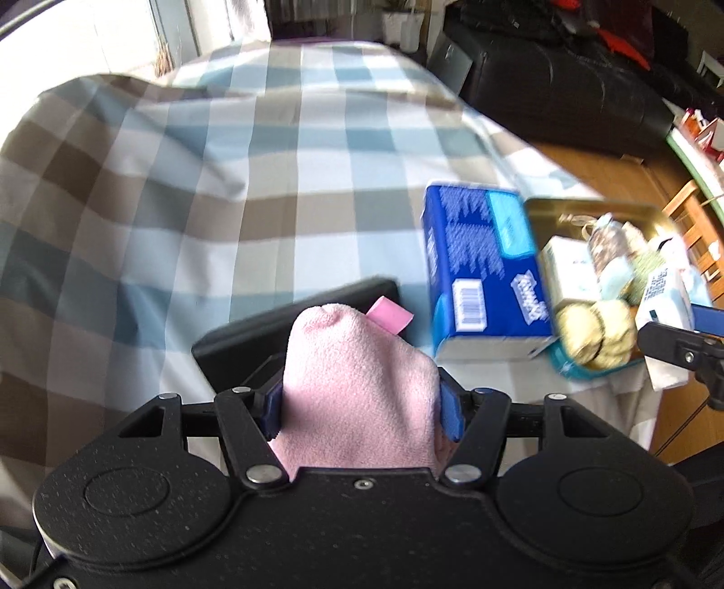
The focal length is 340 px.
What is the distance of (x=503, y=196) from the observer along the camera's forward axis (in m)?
0.296

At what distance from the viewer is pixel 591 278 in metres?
0.294

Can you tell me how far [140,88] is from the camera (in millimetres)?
346

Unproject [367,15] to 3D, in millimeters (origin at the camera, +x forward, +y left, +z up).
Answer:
(840, -8, 935)

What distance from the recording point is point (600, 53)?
3.031ft

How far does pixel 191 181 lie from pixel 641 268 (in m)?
0.509

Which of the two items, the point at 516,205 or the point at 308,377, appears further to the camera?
the point at 516,205

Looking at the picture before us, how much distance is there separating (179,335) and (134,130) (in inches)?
10.28

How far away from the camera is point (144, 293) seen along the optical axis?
0.278 metres

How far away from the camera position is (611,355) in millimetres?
252

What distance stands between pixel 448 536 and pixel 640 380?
0.395 m

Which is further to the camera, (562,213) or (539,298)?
(562,213)

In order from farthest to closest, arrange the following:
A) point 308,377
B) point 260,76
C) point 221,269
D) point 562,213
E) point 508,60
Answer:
point 508,60 → point 260,76 → point 562,213 → point 221,269 → point 308,377

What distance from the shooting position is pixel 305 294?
31.0 centimetres

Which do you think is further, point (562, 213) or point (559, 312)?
point (562, 213)

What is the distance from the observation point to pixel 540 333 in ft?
0.762

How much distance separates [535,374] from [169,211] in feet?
1.325

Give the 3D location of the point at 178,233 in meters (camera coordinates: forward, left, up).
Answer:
(0.311, 0.196, 0.065)

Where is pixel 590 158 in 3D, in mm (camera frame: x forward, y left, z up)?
(1056, -909, 551)

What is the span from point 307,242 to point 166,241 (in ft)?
0.492

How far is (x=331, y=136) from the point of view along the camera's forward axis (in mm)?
409

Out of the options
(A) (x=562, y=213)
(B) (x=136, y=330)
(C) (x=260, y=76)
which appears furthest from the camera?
(C) (x=260, y=76)

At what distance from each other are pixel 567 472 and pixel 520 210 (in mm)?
285
